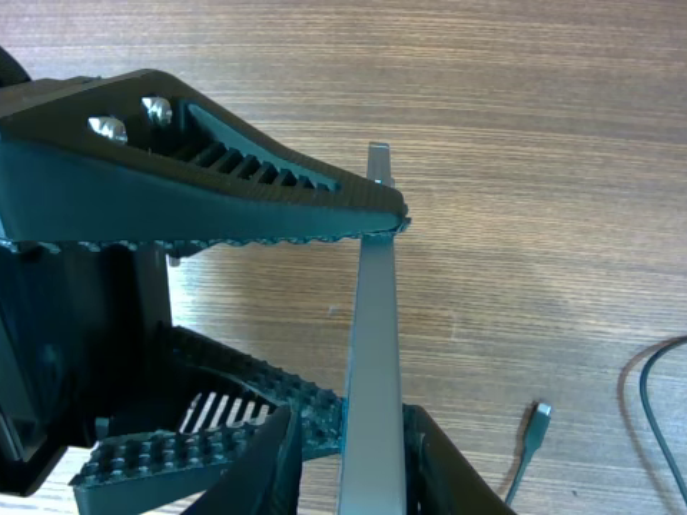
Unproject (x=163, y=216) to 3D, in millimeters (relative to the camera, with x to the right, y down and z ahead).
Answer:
(-35, -8, 91)

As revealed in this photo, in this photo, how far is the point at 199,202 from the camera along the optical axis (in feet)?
0.30

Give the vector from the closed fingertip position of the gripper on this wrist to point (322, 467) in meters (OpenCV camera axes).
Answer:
(-0.015, 0.108, 0.220)

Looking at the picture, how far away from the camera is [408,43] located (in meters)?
0.36

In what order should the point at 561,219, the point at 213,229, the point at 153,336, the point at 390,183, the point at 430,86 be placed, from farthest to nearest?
the point at 430,86, the point at 561,219, the point at 153,336, the point at 390,183, the point at 213,229

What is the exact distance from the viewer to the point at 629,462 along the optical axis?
308 millimetres

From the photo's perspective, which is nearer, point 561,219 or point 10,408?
point 10,408

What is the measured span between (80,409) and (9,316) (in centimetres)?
5.0

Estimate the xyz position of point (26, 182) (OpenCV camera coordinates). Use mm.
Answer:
(-55, -13, 82)

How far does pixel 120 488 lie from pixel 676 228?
0.38 m

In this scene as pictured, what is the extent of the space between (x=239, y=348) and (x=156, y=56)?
0.24 m

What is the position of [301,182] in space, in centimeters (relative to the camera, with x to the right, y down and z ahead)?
(-1.0, -1.8, 11.2)

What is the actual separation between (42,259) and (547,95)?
14.13 inches

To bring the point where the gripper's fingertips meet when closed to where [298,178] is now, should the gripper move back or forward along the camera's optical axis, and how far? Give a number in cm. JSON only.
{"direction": "forward", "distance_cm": 1.9}

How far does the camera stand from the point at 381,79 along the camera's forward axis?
0.36 metres

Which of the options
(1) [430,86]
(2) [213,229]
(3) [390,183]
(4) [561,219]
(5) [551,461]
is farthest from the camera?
(1) [430,86]

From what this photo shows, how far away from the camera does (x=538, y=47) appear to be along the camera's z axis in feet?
1.18

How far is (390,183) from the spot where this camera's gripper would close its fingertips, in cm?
7.2

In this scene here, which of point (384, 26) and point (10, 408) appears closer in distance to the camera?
point (10, 408)

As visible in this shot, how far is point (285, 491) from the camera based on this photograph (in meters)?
0.08

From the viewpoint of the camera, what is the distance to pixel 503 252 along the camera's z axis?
1.097ft

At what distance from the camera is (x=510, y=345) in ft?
1.06

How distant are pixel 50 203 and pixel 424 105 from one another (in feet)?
1.03

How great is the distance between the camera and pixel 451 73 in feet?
1.18

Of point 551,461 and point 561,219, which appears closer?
point 551,461

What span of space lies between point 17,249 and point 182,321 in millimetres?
256

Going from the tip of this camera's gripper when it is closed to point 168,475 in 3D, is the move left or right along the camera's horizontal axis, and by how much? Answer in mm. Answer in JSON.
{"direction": "left", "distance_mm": 49}
